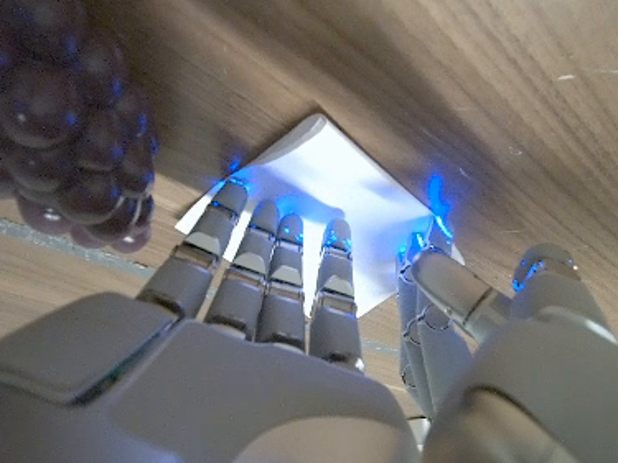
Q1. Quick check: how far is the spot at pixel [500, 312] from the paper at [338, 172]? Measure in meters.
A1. 0.083 m or so.

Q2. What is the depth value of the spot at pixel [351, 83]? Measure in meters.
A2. Roughly 0.142 m from the viewpoint.

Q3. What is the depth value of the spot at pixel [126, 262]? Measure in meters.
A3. 0.243 m or so.

